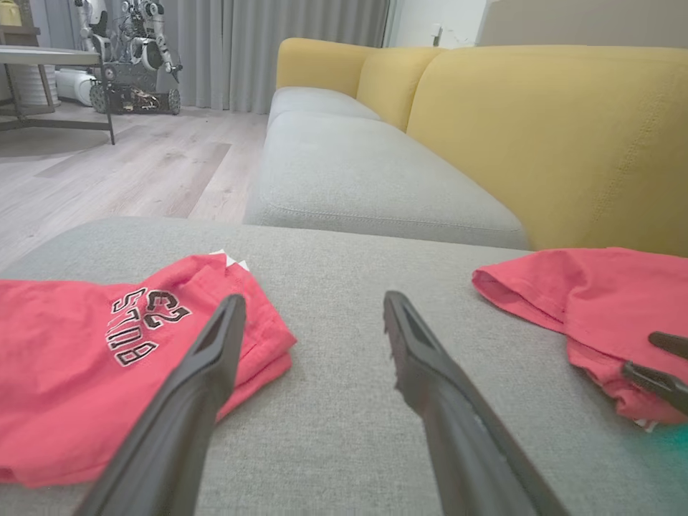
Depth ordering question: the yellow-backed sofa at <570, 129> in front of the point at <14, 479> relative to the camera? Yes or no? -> no
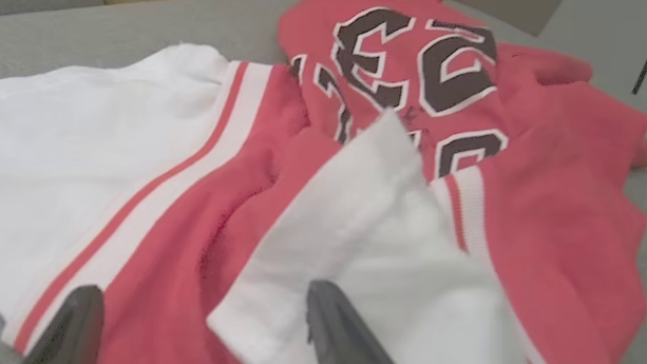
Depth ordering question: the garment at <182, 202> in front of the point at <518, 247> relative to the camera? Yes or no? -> yes
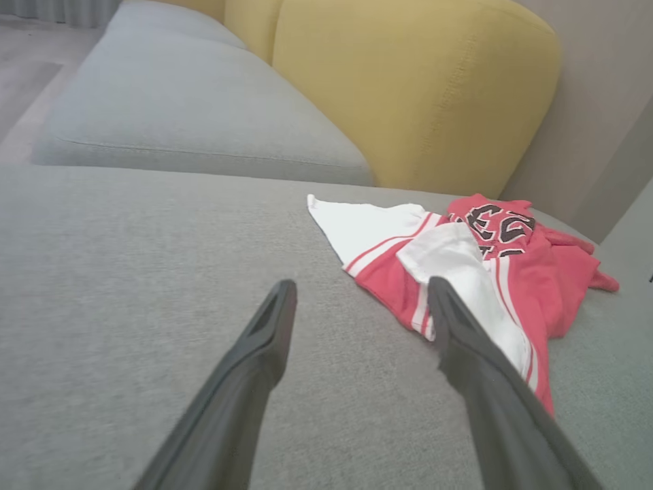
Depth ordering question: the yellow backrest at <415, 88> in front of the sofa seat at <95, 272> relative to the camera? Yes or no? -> no
